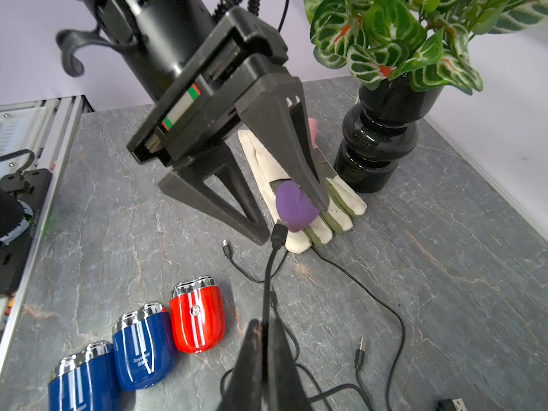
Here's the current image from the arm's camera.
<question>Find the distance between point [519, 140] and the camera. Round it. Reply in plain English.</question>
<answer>In camera coordinates, point [519, 140] has a depth of 41 centimetres.</answer>
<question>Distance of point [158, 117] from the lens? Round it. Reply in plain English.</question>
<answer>Point [158, 117] has a depth from the camera of 11 centimetres.</answer>
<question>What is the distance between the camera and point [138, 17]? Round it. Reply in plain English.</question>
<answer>The depth of point [138, 17] is 11 centimetres.</answer>
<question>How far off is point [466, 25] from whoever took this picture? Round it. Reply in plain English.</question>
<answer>Point [466, 25] sits 19 centimetres from the camera.</answer>
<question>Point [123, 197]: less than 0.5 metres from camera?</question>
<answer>Yes</answer>
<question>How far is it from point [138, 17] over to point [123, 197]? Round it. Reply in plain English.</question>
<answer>Measured point to point, point [138, 17] and point [123, 197] are 32 centimetres apart.</answer>
